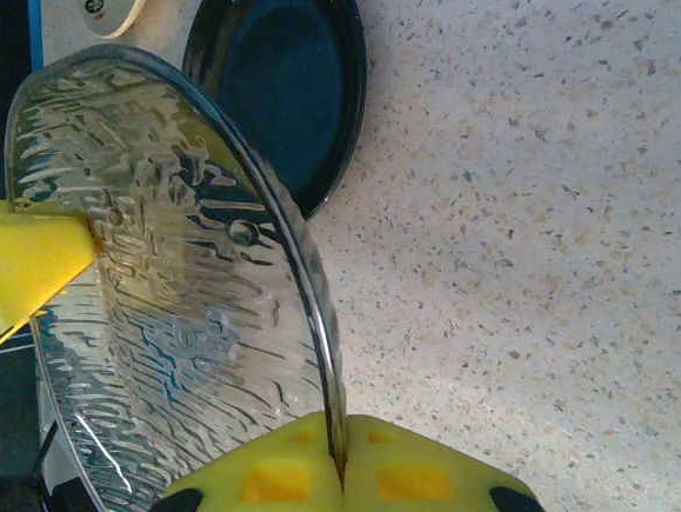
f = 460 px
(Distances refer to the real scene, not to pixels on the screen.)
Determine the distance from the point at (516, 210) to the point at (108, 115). Around 141mm.
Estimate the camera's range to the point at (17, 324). Around 138mm.
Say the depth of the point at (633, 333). Around 154mm.
